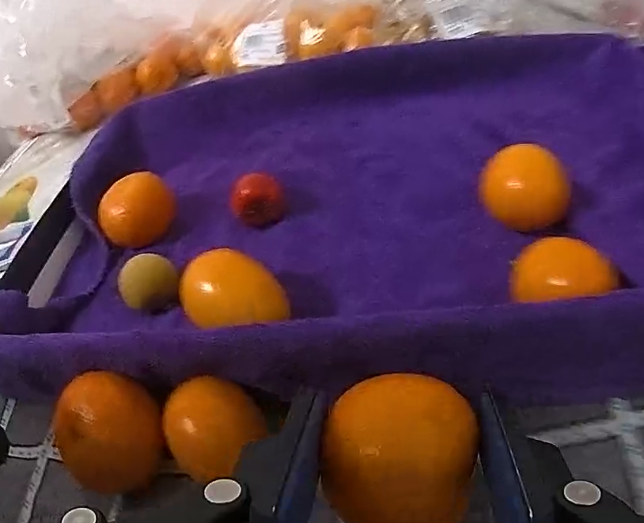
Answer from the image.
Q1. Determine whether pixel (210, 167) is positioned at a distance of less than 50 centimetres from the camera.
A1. Yes

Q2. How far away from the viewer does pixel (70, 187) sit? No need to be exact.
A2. ~25 centimetres

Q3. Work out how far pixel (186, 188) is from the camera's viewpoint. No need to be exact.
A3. ~27 centimetres

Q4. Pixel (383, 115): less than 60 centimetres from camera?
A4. Yes

